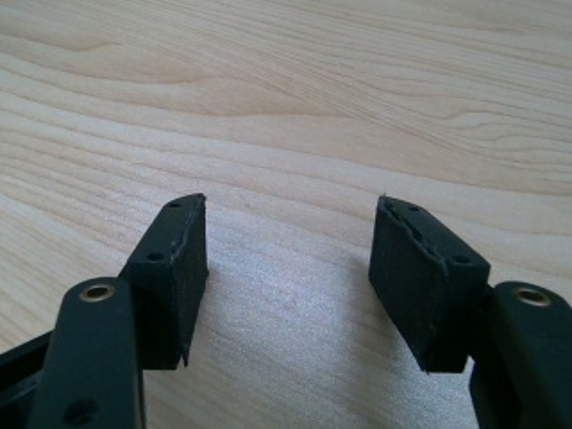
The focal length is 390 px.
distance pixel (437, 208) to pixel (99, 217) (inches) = 4.2
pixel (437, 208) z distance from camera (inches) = 5.0
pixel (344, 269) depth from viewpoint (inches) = 4.4
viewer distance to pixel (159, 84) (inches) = 6.0
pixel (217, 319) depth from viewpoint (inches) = 4.0
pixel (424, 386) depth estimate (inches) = 3.7
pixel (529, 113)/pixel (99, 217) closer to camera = pixel (99, 217)
